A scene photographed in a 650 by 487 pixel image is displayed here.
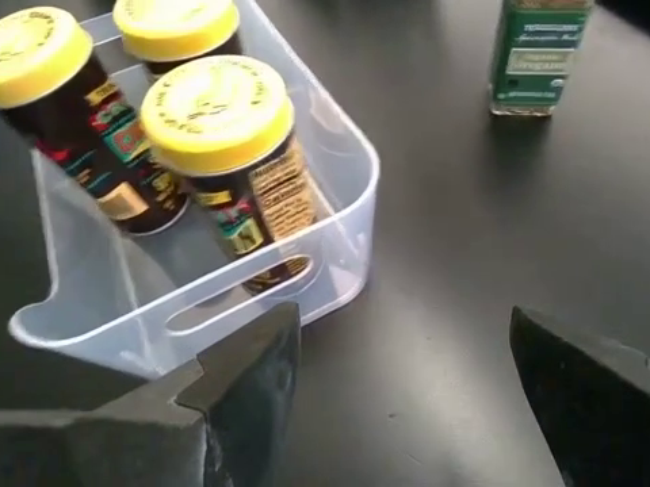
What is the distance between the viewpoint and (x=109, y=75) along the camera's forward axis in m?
0.212

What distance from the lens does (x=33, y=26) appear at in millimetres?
193

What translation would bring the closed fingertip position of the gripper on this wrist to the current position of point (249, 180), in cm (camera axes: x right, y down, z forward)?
(-4.8, -4.2, 5.6)

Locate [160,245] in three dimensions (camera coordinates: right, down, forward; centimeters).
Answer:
(-9.6, 0.1, 26.8)

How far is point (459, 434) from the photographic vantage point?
0.188 m

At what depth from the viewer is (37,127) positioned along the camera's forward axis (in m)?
0.198

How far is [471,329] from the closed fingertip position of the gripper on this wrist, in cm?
12.0

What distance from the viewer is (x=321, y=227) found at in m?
0.155

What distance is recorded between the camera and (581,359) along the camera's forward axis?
7.3cm

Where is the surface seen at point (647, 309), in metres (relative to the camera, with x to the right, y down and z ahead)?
(0.162, 0.033, 0.204)

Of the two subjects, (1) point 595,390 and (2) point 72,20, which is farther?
(2) point 72,20

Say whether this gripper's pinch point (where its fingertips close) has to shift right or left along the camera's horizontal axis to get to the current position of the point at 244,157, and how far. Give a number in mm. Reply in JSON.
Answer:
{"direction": "left", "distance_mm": 48}

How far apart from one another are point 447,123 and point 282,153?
17.1cm

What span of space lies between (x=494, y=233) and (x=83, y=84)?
21.4 cm

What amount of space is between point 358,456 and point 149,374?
3.83 inches

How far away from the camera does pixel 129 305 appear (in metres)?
0.247

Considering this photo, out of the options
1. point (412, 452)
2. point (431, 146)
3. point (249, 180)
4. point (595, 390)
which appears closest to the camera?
point (595, 390)

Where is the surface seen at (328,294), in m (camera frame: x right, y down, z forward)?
(0.002, 0.025, 0.215)

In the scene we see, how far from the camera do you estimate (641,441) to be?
5.9cm

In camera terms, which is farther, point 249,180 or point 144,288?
point 144,288

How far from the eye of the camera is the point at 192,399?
0.063 meters

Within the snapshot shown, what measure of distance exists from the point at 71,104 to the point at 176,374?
0.172 metres

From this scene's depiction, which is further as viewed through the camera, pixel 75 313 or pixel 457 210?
pixel 457 210

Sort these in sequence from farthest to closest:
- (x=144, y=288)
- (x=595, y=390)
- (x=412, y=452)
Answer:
(x=144, y=288) → (x=412, y=452) → (x=595, y=390)

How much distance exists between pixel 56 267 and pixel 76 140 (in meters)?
0.059

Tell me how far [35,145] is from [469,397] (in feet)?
0.745

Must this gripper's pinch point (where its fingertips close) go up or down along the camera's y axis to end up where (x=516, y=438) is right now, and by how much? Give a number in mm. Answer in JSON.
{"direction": "down", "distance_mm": 66}
